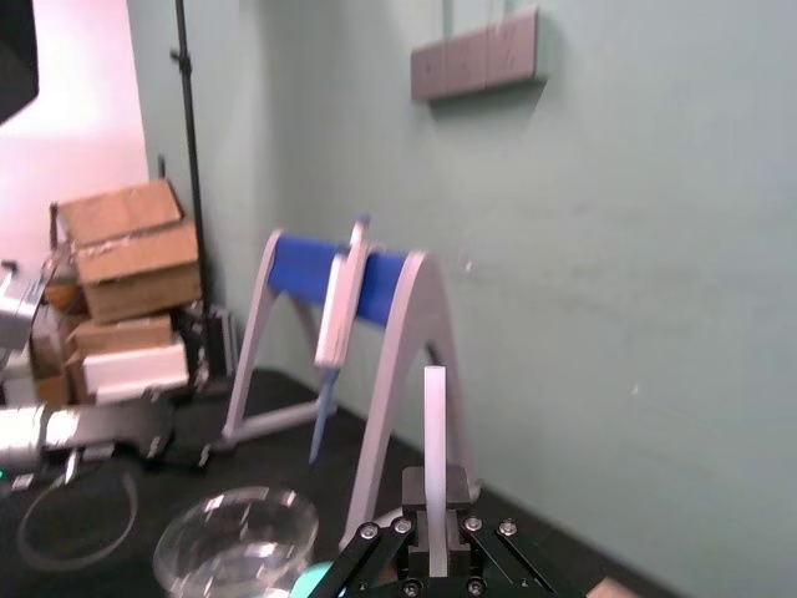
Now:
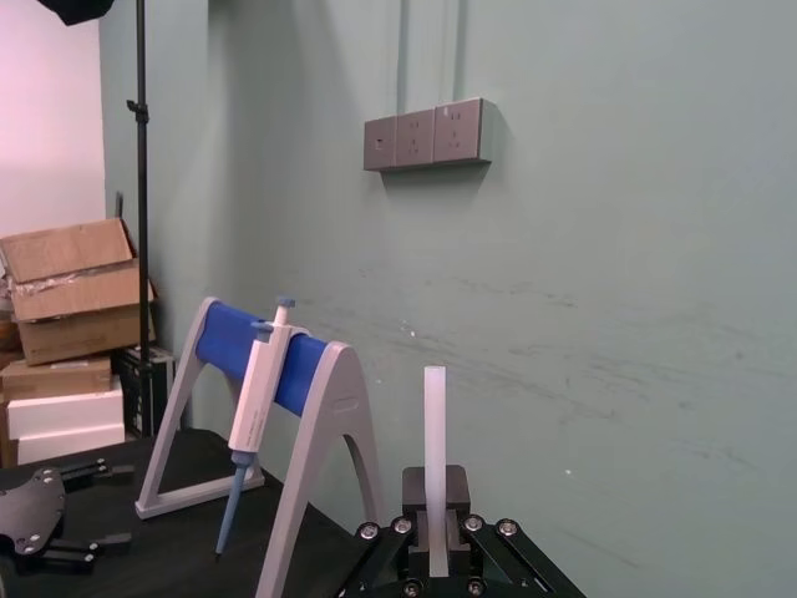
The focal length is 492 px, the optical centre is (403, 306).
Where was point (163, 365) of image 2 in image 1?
[219, 320]
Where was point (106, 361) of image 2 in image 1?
[166, 319]
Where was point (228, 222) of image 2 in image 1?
[272, 172]
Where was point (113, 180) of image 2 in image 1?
[153, 145]
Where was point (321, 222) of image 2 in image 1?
[369, 162]
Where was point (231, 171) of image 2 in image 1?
[271, 120]
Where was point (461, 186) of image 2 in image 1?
[515, 107]
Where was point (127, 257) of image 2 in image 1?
[176, 216]
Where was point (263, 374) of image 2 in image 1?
[345, 289]
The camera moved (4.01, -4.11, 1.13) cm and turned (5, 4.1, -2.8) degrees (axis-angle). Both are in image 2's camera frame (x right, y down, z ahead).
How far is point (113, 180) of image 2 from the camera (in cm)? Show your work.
Match in image 1: (153, 145)
Lens distortion: small
Corrected for the turn = (153, 145) rotated by (-5, -4.1, 2.8) degrees = (122, 173)
Disparity in x = 122 - 113 = 9 px, too small to triangulate
Depth: about 223.1 cm
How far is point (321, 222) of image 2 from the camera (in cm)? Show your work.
Match in image 1: (369, 162)
Lens distortion: small
Corrected for the turn = (369, 162) rotated by (-5, -4.1, 2.8) degrees = (340, 204)
Disparity in x = 340 - 321 = 19 px
Pixels from centre = 340 - 403 = -63 px
Depth = (focal length * move right - pixels from centre * move ahead) / disparity = (492 * 4.01 - (-63) * 1.13) / 19 = (1972.92 - (-71.19)) / 19 = 2044.11 / 19 = 107.6 cm
